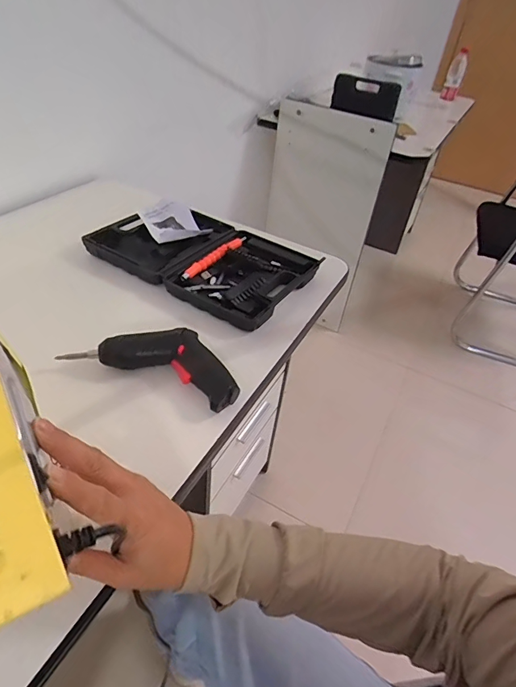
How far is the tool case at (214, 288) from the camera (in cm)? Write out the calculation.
Endpoints: (83, 235), (274, 310)
Real size ≈ 34.2 cm
Apparent size = √((274 − 83)² + (310 − 235)²) = 205 px
Focal length ≈ 420 px
Depth = focal length × real size ÷ apparent size = 420 × 34.2 ÷ 205 = 70.1 cm
